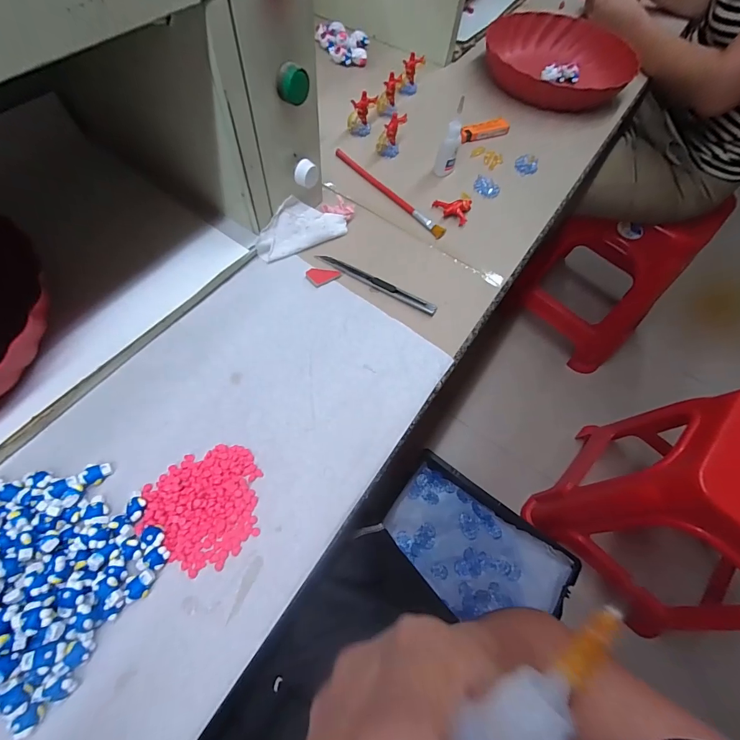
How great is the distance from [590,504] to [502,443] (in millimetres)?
303

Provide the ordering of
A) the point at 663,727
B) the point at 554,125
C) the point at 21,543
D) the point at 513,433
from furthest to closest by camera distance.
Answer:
the point at 513,433 → the point at 554,125 → the point at 21,543 → the point at 663,727

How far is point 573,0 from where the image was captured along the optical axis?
0.78 metres

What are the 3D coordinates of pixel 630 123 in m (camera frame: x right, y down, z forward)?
(0.564, -0.534, 0.814)

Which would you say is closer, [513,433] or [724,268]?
[513,433]

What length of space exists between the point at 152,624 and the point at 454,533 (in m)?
0.78

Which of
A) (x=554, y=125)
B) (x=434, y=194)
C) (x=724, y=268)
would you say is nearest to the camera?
(x=434, y=194)

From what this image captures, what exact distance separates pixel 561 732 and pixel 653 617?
1.00 meters

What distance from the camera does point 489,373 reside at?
3.779ft

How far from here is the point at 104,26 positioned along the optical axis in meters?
0.21

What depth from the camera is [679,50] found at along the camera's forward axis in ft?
2.08

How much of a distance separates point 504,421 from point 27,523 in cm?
108.4

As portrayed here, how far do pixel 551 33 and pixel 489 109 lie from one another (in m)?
0.23

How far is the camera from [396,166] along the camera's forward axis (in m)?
0.51

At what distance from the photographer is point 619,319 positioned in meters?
1.05

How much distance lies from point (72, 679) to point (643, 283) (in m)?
1.23

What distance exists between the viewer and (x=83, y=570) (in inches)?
10.46

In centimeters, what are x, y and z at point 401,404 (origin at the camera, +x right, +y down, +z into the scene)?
(2.9, 3.2, 35.1)

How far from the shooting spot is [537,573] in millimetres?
877

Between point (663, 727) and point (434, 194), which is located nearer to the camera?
point (663, 727)

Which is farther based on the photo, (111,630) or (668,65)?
(668,65)

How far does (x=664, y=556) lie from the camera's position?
94.4 centimetres

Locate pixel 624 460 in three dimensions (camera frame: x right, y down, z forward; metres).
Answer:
(0.730, 0.259, 1.076)
